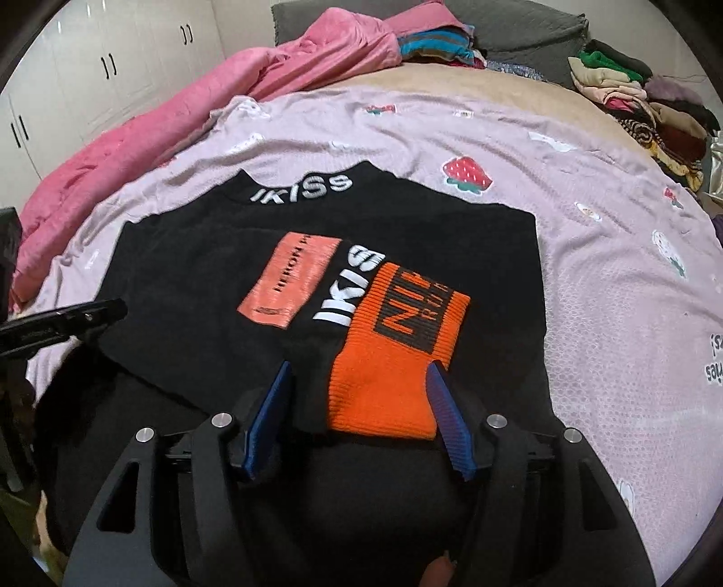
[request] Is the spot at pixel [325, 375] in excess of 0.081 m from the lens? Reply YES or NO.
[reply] YES
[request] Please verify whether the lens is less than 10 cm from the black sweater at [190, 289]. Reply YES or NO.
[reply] NO
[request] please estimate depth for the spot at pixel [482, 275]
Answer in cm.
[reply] 15.1 cm
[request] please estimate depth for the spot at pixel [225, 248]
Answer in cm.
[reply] 19.2 cm
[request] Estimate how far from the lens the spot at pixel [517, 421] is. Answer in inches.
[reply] 4.1 in
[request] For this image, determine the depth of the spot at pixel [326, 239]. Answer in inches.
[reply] 6.7 in
